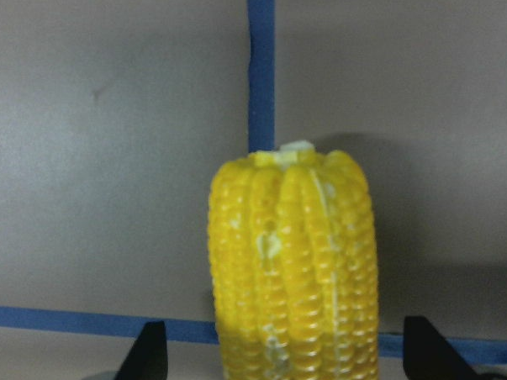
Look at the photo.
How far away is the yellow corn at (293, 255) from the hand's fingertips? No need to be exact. Estimated at 7 cm.
